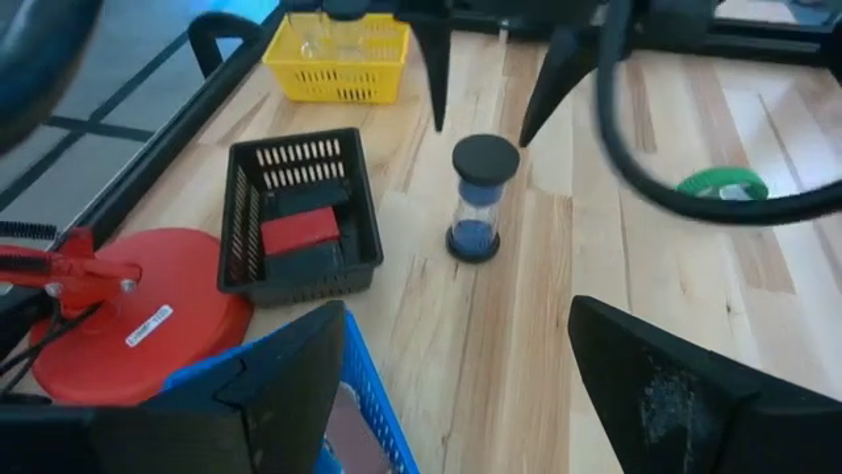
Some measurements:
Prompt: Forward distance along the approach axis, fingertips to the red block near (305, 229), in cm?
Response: 24.2 cm

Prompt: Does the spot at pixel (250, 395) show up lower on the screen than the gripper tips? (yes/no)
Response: Yes

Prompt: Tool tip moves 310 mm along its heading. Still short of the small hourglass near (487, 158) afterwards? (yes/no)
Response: No

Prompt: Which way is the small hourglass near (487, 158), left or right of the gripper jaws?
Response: Right

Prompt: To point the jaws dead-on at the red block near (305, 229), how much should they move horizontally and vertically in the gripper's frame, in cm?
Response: Left: 11.0 cm, then down: 5.8 cm

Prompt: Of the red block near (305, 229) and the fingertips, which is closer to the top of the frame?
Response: The red block near (305, 229)

